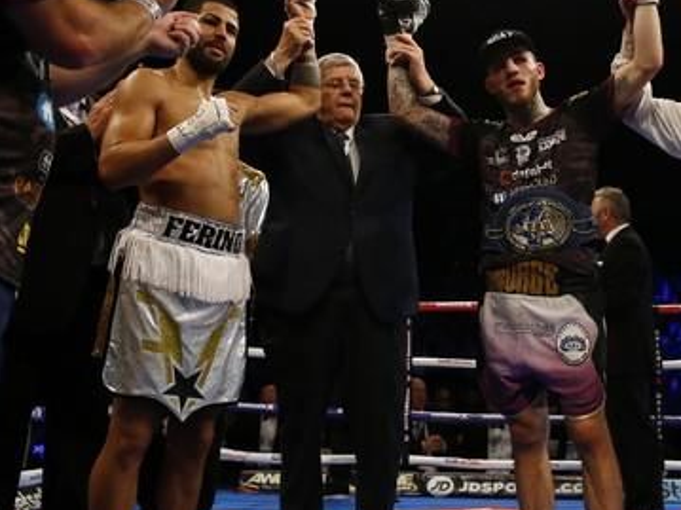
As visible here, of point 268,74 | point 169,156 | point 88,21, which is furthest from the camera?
point 268,74

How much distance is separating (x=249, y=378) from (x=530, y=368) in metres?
6.44

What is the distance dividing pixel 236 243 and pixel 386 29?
2.97 feet

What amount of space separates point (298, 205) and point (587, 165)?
928 mm

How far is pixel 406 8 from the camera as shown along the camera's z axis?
2732mm

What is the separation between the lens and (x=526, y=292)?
7.77ft

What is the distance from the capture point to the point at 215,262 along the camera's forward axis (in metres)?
2.27

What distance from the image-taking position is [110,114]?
2.38 meters

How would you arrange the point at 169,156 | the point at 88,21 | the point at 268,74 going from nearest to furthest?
1. the point at 88,21
2. the point at 169,156
3. the point at 268,74

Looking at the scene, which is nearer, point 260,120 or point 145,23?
point 145,23

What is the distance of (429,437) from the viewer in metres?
6.63

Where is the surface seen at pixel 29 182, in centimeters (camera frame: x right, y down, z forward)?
(-40, -10, 116)

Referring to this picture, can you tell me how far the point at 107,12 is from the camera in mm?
1139

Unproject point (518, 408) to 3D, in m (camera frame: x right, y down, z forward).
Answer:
(0.50, 0.43, 2.41)

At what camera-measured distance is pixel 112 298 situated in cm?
222

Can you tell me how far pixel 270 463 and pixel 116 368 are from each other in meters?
3.13

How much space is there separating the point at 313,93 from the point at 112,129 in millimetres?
726

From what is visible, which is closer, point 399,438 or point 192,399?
point 192,399

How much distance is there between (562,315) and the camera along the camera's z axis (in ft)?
7.63

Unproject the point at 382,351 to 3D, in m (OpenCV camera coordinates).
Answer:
(0.13, 0.30, 2.69)

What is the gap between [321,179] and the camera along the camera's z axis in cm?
278

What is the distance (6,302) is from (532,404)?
1645mm

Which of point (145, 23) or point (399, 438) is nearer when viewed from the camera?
point (145, 23)
